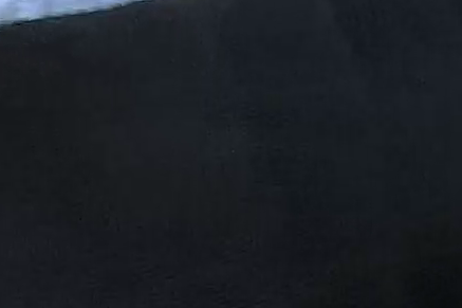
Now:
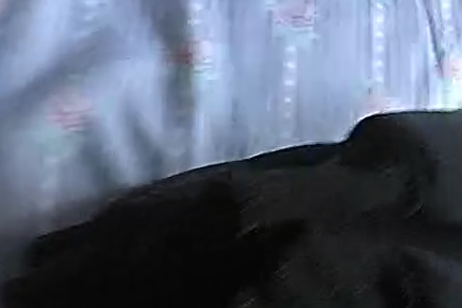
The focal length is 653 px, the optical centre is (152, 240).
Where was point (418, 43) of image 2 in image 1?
out of view
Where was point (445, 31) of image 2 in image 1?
out of view
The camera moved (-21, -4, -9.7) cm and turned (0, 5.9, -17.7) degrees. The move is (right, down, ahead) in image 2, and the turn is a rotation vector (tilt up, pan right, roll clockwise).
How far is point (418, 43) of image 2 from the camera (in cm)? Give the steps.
Same point in image 1: out of view, so can't triangulate
Depth by eye ≈ 33.3 cm
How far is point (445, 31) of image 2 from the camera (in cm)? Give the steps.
Same point in image 1: out of view, so can't triangulate
Depth by eye ≈ 34.2 cm
